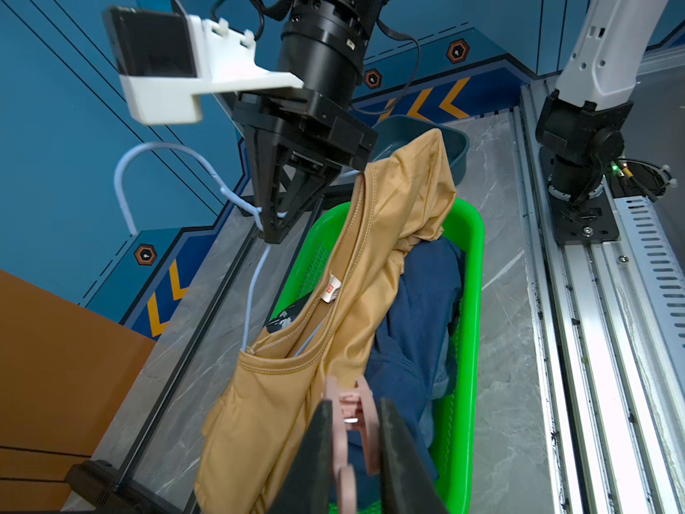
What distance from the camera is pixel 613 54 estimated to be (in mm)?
275

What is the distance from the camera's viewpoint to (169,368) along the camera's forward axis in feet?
1.906

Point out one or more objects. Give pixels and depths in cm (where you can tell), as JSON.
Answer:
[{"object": "pale-blue hanger", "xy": [252, 292]}, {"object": "pink pin", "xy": [338, 430], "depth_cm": 8.1}]

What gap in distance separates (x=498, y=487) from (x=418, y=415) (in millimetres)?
123

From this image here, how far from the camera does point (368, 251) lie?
0.267m

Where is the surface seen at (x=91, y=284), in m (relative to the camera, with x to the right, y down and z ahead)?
(-0.464, 0.048, 0.564)

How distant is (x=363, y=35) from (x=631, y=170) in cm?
47.1

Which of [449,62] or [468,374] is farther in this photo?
[449,62]

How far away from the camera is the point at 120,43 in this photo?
0.130 meters

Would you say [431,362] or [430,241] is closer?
[431,362]

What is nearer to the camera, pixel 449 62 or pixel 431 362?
pixel 431 362

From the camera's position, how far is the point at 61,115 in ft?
1.752

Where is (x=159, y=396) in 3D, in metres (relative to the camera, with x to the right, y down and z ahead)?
(-0.306, 0.221, 0.507)

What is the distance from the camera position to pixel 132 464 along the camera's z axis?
466 mm

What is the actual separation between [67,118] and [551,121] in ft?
2.584

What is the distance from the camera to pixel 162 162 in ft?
2.254

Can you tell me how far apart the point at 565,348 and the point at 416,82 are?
60.3 cm

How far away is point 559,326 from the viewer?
0.349m
